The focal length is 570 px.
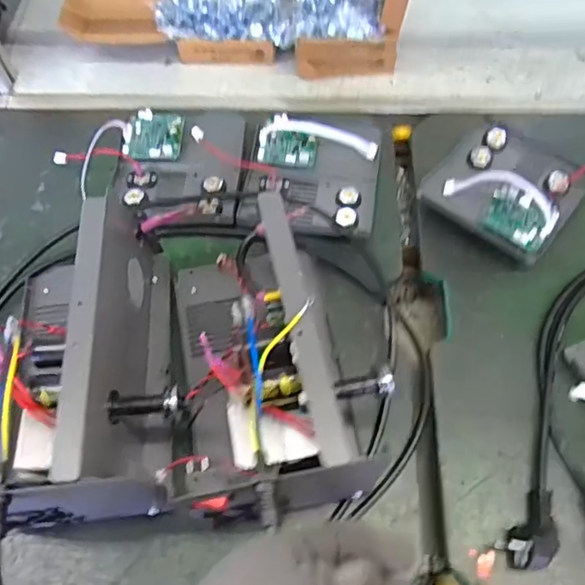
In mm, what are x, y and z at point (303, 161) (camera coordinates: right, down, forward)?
(14, -160, 702)

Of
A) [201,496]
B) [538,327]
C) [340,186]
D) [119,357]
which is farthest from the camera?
[340,186]

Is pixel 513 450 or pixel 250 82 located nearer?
pixel 513 450

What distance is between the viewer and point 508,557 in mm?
512

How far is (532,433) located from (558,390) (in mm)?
51

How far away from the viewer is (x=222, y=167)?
0.70 metres

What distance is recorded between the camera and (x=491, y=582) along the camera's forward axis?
0.51 metres

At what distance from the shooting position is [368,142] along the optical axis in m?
0.72

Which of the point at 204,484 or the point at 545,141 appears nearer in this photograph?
the point at 204,484

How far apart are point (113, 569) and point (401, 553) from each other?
0.32 metres

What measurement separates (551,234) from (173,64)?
22.79 inches

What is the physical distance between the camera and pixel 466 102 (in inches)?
30.69

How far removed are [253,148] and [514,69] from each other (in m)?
0.42

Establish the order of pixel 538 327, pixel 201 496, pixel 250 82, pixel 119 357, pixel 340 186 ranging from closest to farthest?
pixel 201 496 < pixel 119 357 < pixel 538 327 < pixel 340 186 < pixel 250 82

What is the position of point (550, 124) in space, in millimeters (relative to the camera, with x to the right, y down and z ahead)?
(346, -225, 767)

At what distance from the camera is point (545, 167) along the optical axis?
718 millimetres

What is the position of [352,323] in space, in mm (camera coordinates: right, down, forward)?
(65, 34, 620)

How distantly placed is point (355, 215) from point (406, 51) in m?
0.34

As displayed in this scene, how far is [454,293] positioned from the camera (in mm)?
651

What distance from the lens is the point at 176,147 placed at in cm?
71.3

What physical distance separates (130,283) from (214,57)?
414mm

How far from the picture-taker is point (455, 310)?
63.9cm

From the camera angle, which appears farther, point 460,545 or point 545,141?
point 545,141
